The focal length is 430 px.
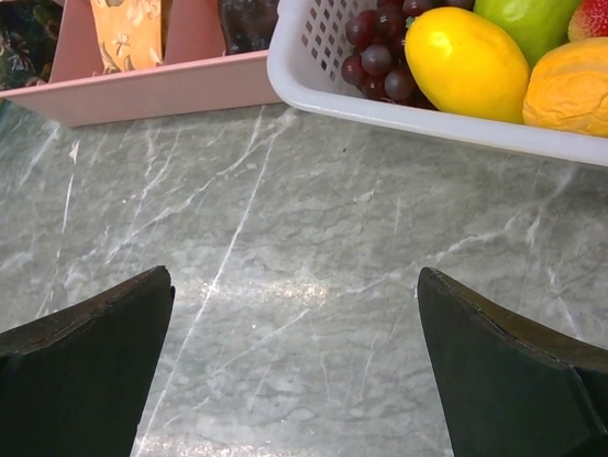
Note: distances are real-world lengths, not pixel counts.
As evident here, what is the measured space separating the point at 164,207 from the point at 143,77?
115mm

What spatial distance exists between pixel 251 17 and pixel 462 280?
0.25 meters

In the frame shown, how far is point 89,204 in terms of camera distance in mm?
423

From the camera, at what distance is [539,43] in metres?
0.27

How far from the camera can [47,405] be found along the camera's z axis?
0.08 m

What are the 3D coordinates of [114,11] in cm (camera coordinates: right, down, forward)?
(-15.3, -17.5, 34.7)

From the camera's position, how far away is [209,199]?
385 mm

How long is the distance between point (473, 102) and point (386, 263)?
0.13 metres

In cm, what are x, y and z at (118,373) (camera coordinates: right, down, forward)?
(-4.7, 3.7, 11.0)

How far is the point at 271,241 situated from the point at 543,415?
0.30m

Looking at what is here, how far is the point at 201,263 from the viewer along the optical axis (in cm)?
37.2

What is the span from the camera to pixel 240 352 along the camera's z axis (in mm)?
344

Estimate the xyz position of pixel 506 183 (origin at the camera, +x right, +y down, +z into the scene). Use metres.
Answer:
(0.149, -0.033, 0.315)

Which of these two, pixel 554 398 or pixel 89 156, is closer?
pixel 554 398

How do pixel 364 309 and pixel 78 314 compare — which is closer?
pixel 78 314

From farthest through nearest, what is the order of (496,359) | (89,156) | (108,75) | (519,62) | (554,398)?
(89,156)
(108,75)
(519,62)
(496,359)
(554,398)

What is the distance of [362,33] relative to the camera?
0.971 ft

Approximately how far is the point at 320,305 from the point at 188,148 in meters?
0.19

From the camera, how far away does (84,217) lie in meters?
0.42

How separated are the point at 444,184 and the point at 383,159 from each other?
0.05 meters

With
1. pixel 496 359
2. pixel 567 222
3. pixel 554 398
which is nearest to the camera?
pixel 554 398

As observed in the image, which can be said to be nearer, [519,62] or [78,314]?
[78,314]

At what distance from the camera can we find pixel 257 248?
360 mm
